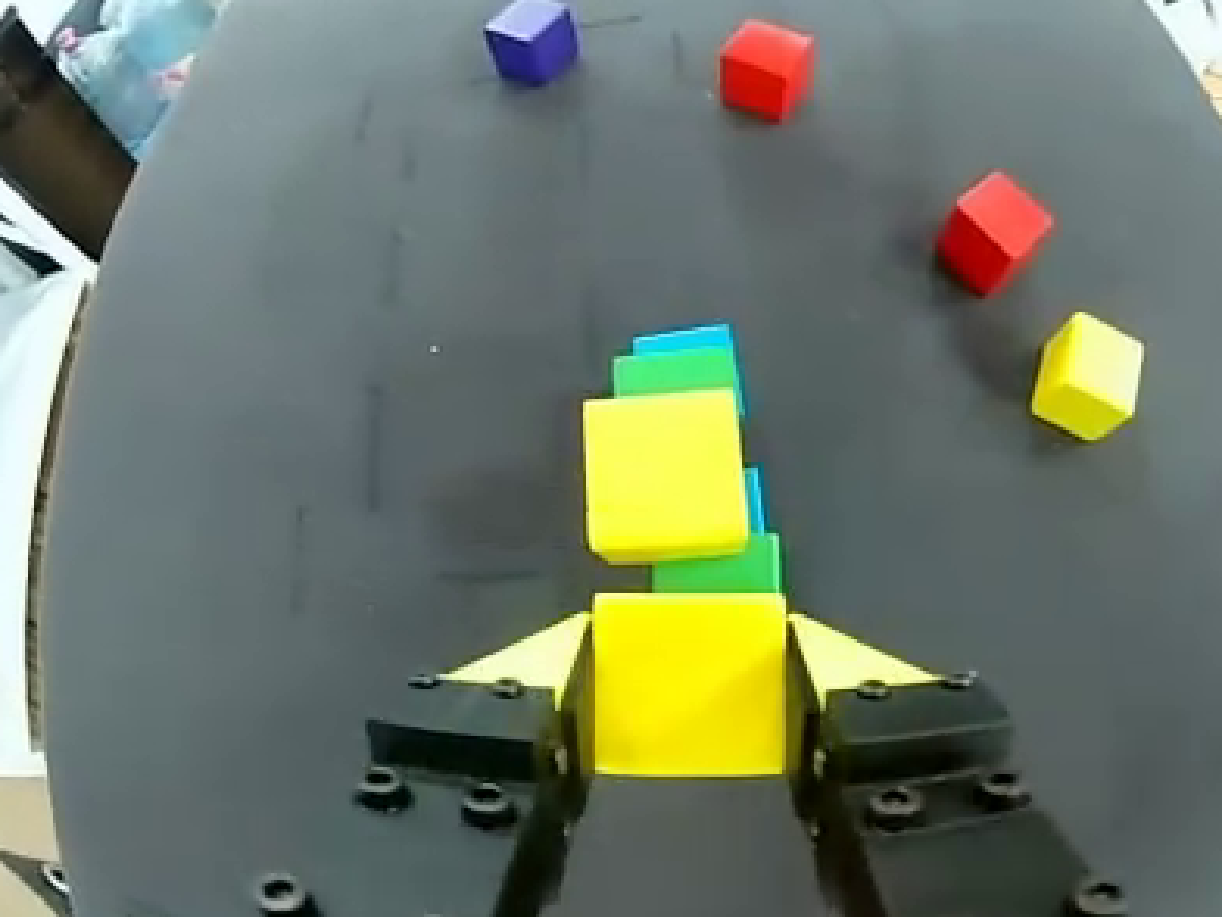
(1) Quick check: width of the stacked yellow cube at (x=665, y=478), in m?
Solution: 0.031 m
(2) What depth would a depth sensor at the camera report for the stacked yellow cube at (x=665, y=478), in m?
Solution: 0.128 m
